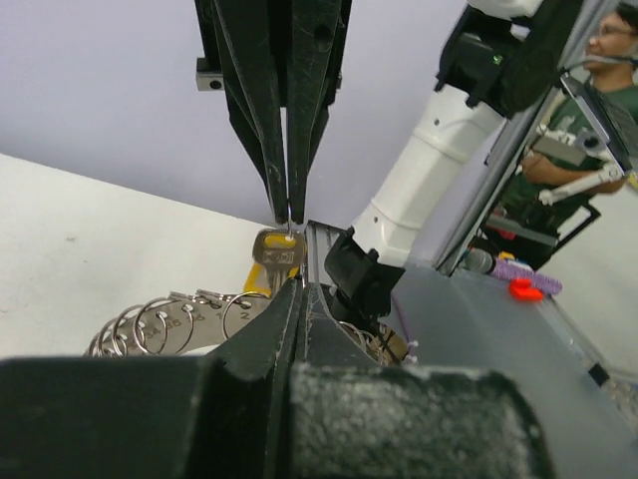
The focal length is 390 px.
[INFO] the pinched key seen at (277, 254) distance to camera: 0.170 m
[INFO] the point at (152, 75) distance to camera: 0.642 m
[INFO] the point at (83, 110) distance to camera: 0.666 m
[INFO] the point at (258, 341) distance to camera: 0.087 m
[INFO] the point at (331, 226) distance to camera: 0.799 m
[INFO] the point at (55, 162) distance to camera: 0.708 m
[INFO] the pinched key seen at (277, 254) to the point at (55, 162) dist: 0.724 m
[INFO] distance from camera to the point at (174, 149): 0.707 m
